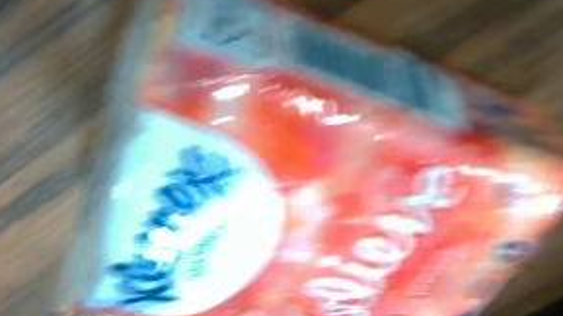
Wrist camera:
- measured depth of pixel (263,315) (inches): 4.1
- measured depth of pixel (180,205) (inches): 3.6
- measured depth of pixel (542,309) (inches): 6.4
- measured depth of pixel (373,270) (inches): 4.0
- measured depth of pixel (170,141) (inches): 3.4
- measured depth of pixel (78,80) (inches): 4.5
